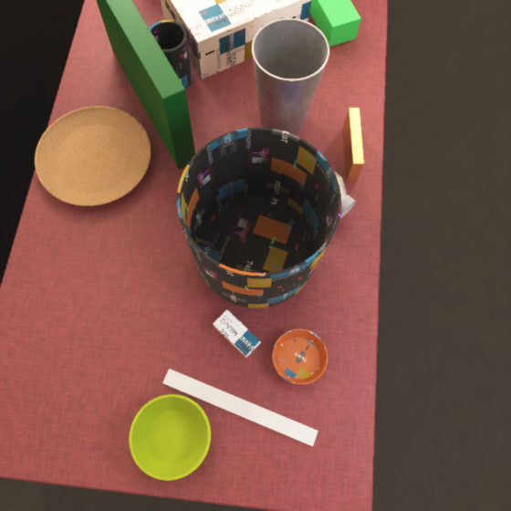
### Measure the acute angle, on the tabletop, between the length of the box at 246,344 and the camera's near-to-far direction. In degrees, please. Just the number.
50

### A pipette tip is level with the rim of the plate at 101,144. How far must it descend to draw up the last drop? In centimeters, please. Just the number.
1.1

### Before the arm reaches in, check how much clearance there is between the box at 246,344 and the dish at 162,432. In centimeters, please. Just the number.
8.3

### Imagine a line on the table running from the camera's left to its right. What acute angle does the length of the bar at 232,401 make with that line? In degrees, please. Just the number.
22

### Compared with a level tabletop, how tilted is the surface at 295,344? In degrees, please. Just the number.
0

